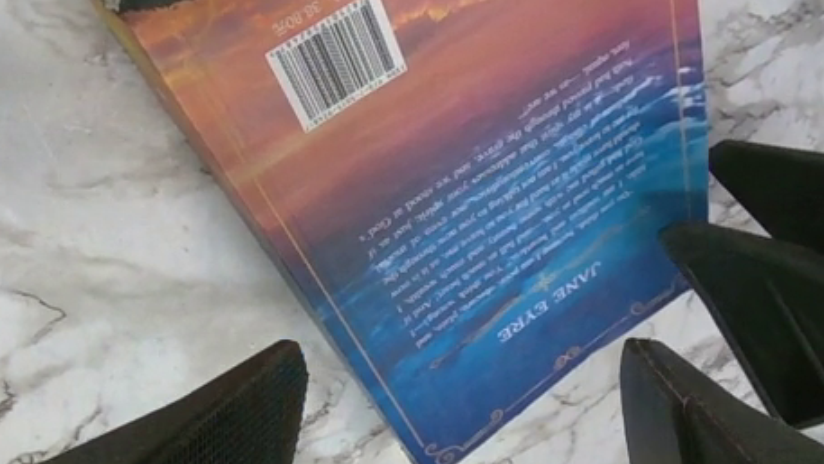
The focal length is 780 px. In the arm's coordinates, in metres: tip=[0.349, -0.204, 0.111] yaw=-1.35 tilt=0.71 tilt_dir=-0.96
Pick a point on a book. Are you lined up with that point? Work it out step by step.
Book: pixel (404, 18)
Going straight down, the gripper lands at: (285, 198)
Offset right in the image ≈ 0.036 m
Offset up in the image ≈ 0.039 m
Image right, in the arm's axes = (cos(yaw), sin(yaw)) = (cos(-1.35), sin(-1.35)) = (0.219, -0.976)
Image up, in the arm's axes = (-sin(yaw), cos(yaw)) = (0.976, 0.219)
Move = offset right × image right + offset up × image up = 0.036 × (0.219, -0.976) + 0.039 × (0.976, 0.219) = (0.046, -0.027) m
New position = tip + move = (0.349, -0.204) + (0.046, -0.027) = (0.395, -0.231) m
Length of the move = √(0.046² + (-0.027)²) = 0.053 m
Lined up (within 0.02 m)? 0.053 ≥ 0.02, so no
